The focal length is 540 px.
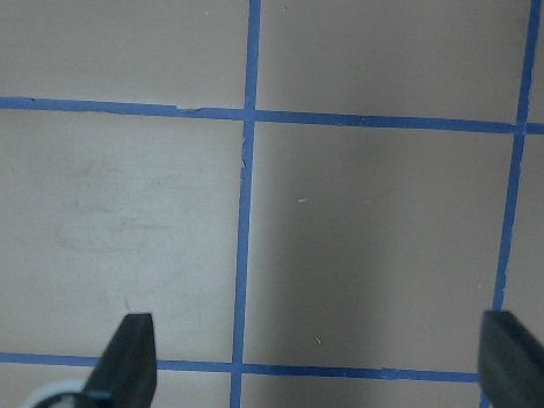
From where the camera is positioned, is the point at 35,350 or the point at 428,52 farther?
the point at 35,350

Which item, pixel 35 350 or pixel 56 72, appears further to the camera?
pixel 35 350

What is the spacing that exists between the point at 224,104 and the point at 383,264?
20.0 centimetres

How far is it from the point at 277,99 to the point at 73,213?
0.206 meters

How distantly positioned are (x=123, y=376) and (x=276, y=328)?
39.2cm

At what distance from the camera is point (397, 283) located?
19.19 inches

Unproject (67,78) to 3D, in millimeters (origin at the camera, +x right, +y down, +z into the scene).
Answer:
(-174, -107, 456)

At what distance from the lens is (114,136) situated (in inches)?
18.33

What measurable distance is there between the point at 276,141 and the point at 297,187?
0.044 metres

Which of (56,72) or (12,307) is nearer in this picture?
(56,72)

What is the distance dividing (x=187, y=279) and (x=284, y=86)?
0.192 metres

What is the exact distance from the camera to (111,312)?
1.602ft

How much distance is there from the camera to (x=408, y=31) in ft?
1.497

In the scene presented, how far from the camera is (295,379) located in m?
0.498

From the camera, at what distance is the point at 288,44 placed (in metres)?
0.455

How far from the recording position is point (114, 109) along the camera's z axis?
461 mm

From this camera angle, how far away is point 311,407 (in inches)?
19.72

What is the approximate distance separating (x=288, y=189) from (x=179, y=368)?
0.192 metres

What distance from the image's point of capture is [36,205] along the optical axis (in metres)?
0.473

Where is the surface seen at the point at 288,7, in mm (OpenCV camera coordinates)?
(14, -166, 451)

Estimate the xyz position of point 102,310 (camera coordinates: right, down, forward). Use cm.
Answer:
(-15.3, 9.6, 48.8)
